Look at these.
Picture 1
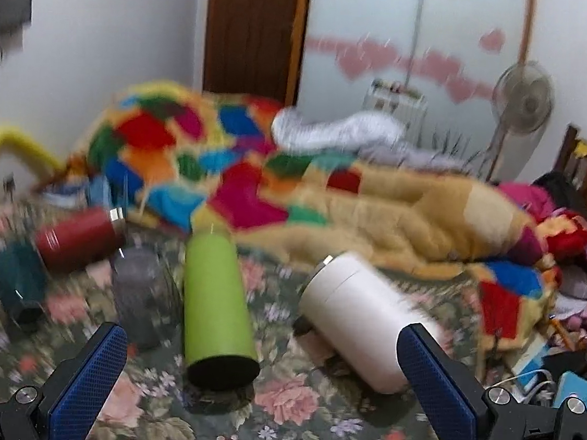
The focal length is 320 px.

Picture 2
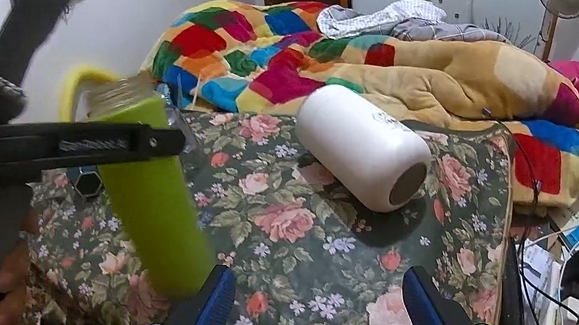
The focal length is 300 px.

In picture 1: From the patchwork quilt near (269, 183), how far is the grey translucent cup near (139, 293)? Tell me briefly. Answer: About 53.0 cm.
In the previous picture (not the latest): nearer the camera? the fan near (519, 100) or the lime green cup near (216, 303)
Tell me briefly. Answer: It looks like the lime green cup is nearer.
